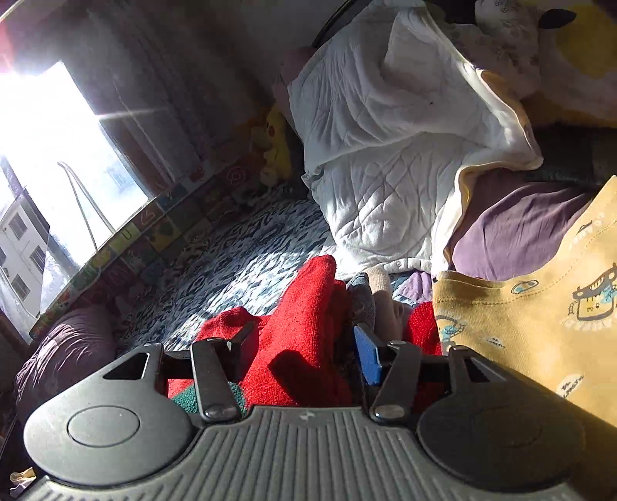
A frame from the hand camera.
**Question:** Pixel (451, 129) and pixel (194, 245): distance? Use centimetres. Tell me briefly.
**Answer:** 138.8 centimetres or so.

**Question:** I need the actual distance from pixel (467, 104) to pixel (64, 323), not the on-screen one. Use centimetres. Tell me briefly.
**Answer:** About 168.5 centimetres, straight-line.

**Question:** Which is closer: pixel (110, 279), pixel (246, 34)? Tell me briefly.
**Answer:** That would be pixel (246, 34).

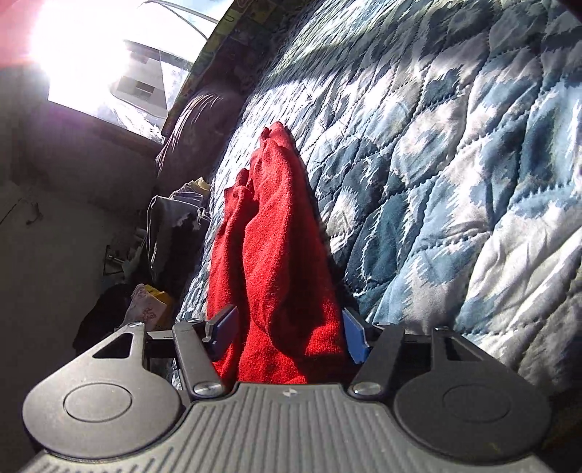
**Question:** Pixel (106, 117) and pixel (361, 200): distance? Use centimetres. Tell me briefly.
**Answer:** 221.8 centimetres or so.

**Question:** I need the actual distance from pixel (130, 225) to pixel (88, 305), not the on-screen one. Use centimetres. Tell me briefly.
**Answer:** About 84.8 centimetres, straight-line.

**Question:** Which is closer: pixel (130, 225), pixel (106, 117)? Tell me briefly.
**Answer:** That would be pixel (106, 117).

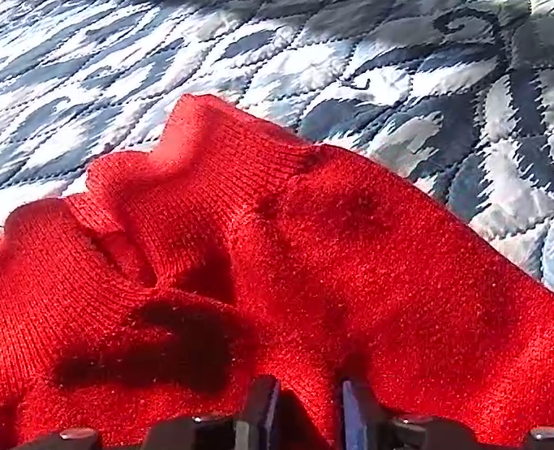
**Question:** Pixel (154, 349) and pixel (103, 410): distance? Use centimetres. Tell me briefly.
**Answer:** 2.3 centimetres or so.

**Question:** I need the actual distance from pixel (294, 84) to pixel (452, 275), not the on-screen one. Use centimetres. Tell me briefly.
**Answer:** About 16.5 centimetres, straight-line.

**Question:** Which is closer: pixel (22, 141), pixel (103, 410)? Tell me briefly.
**Answer:** That would be pixel (103, 410).

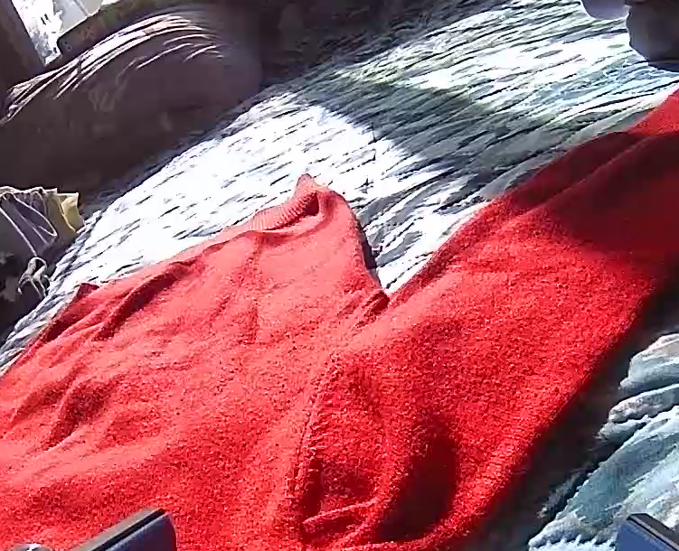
**Question:** Pixel (4, 425) and pixel (57, 440): distance? Use centimetres. Tell me briefly.
**Answer:** 8.3 centimetres or so.

**Question:** I need the actual distance from pixel (664, 302) to pixel (421, 338), not the on-screen one. Use centimetres. Tell me briefly.
**Answer:** About 8.6 centimetres, straight-line.

**Question:** Which is closer: pixel (653, 139), pixel (579, 127)? Tell me briefly.
**Answer:** That would be pixel (653, 139).

